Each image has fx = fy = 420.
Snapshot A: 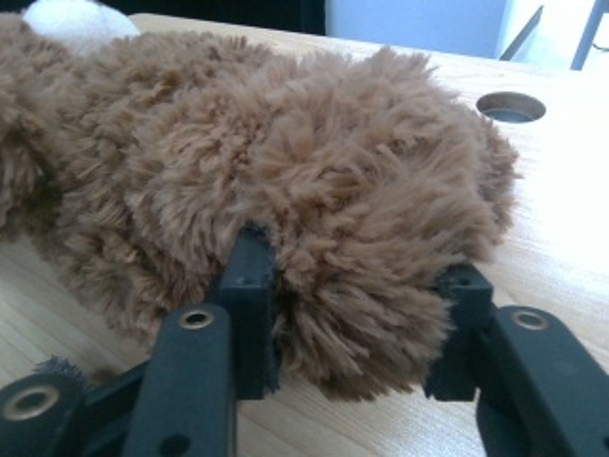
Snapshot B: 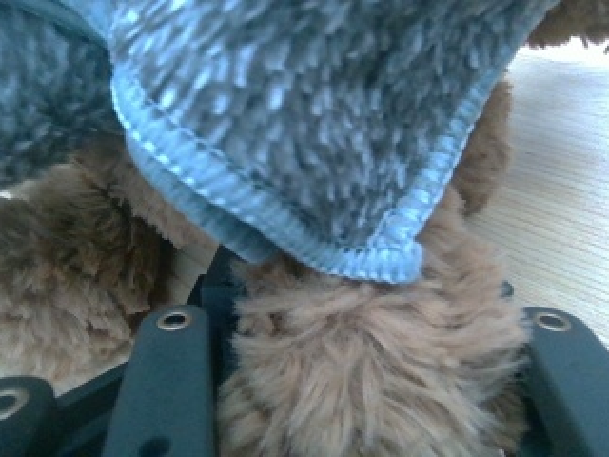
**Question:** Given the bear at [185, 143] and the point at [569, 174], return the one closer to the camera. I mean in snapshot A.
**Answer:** bear at [185, 143]

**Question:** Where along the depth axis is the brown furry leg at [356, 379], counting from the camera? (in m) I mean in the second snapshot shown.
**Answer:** 0.060

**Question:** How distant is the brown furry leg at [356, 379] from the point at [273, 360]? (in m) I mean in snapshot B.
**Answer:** 0.013

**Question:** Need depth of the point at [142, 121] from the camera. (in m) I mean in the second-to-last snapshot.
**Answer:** 0.121

